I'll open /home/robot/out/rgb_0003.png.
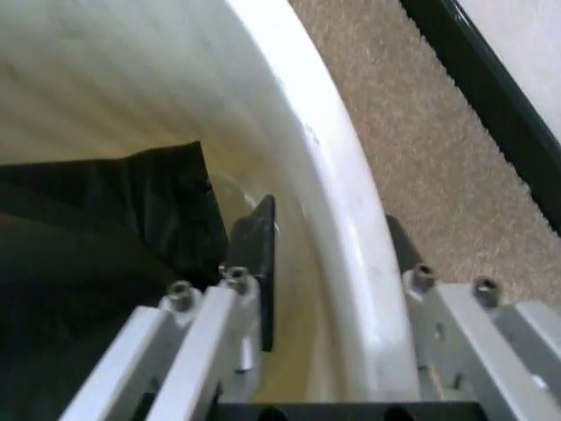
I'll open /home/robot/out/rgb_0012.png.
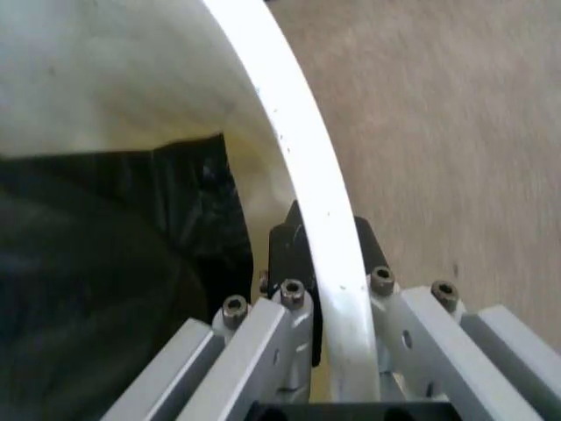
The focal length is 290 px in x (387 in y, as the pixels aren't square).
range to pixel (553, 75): 0.367 m
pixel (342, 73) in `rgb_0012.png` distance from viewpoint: 0.413 m
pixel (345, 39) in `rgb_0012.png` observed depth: 0.415 m
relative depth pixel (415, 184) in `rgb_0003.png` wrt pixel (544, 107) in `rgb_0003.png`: 0.071 m
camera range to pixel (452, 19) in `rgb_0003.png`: 0.292 m
